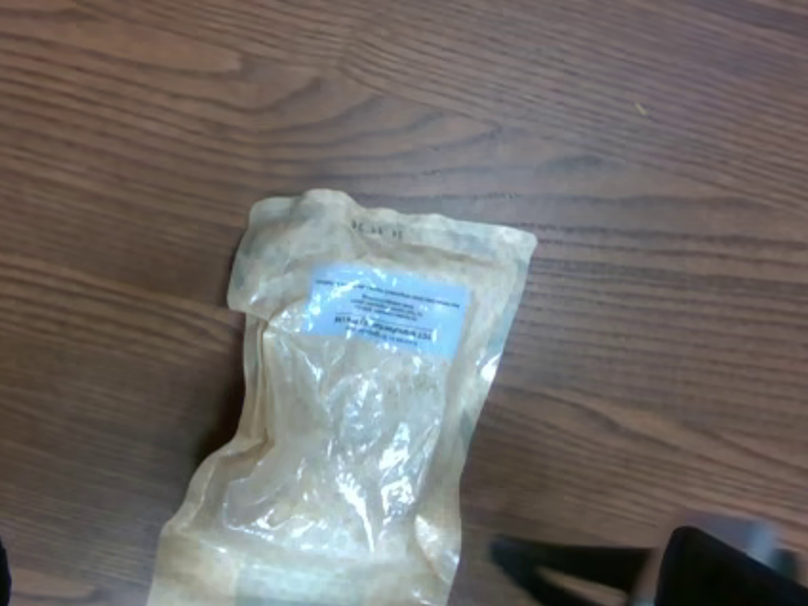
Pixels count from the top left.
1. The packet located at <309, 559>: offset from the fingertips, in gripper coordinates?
Left: 0.6 cm, down: 15.1 cm and forward: 15.1 cm
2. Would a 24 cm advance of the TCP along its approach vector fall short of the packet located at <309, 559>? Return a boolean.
False
